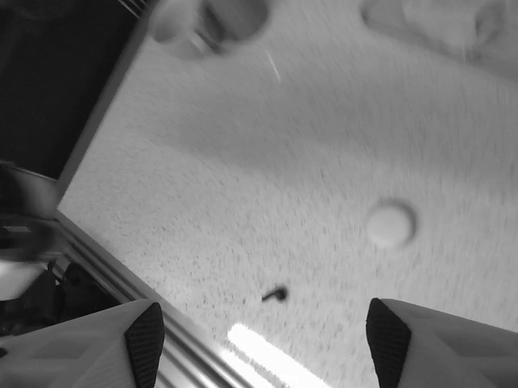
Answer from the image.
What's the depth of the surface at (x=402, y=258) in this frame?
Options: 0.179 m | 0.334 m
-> 0.334 m
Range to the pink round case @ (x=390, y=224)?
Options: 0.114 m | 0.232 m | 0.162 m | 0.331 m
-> 0.331 m
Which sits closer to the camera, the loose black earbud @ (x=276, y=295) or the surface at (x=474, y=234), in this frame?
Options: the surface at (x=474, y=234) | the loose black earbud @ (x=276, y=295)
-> the surface at (x=474, y=234)
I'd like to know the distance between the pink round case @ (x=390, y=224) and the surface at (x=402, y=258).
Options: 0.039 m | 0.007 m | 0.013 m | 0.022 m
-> 0.039 m
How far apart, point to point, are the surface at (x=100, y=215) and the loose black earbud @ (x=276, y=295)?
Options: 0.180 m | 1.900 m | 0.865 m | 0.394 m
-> 0.394 m
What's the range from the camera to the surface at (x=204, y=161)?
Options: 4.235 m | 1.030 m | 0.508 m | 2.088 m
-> 0.508 m
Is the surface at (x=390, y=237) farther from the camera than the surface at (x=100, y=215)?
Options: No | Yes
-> No
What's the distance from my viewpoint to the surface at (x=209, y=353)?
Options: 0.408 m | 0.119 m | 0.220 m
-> 0.408 m
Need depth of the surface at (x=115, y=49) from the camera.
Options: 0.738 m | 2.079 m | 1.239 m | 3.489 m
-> 0.738 m
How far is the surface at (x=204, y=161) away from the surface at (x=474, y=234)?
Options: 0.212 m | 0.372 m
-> 0.372 m
